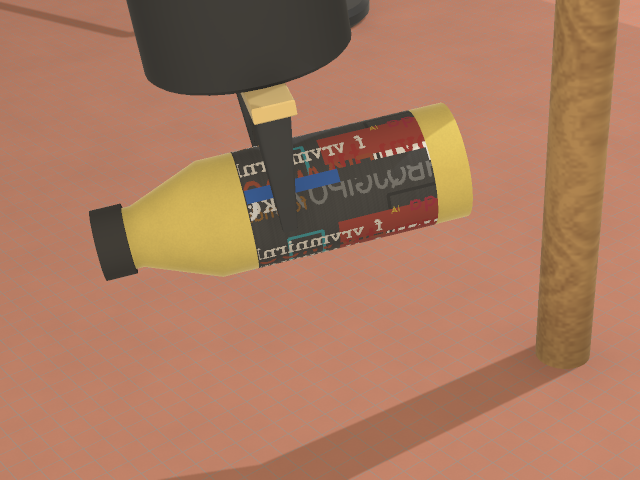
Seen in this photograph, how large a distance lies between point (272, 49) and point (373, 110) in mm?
490

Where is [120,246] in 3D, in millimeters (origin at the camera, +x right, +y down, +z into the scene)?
(-80, 3, 466)

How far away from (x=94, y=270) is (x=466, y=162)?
1.009 ft

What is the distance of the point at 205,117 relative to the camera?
0.902 metres

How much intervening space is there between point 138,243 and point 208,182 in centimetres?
3.8

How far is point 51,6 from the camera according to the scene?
117.0 centimetres

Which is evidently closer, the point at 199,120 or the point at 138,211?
the point at 138,211

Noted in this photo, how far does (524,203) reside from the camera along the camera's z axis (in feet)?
2.472

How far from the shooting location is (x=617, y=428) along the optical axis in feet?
1.803

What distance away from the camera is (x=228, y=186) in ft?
1.517

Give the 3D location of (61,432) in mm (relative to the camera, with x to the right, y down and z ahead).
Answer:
(-126, 94, 565)

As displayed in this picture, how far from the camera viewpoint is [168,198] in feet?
1.532

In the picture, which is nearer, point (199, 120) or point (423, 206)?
point (423, 206)

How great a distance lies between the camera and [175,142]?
863mm

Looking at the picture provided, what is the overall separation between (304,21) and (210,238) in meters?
0.098

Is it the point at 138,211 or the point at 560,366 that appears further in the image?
the point at 560,366

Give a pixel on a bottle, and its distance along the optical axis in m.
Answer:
[332,199], 0.465 m

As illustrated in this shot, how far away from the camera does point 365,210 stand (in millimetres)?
469
